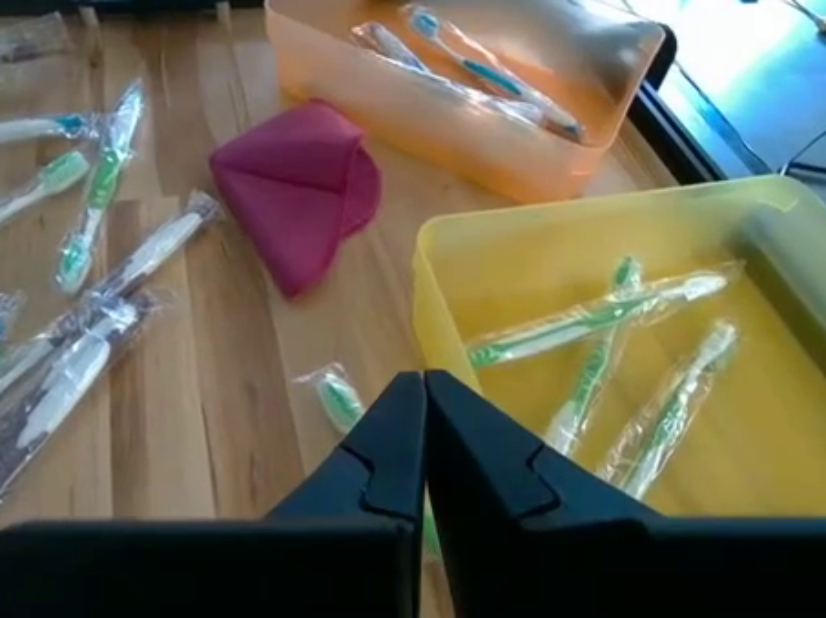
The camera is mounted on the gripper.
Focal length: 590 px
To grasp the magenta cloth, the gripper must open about 9.7 cm.
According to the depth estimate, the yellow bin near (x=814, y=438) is 32.5 cm from the camera.
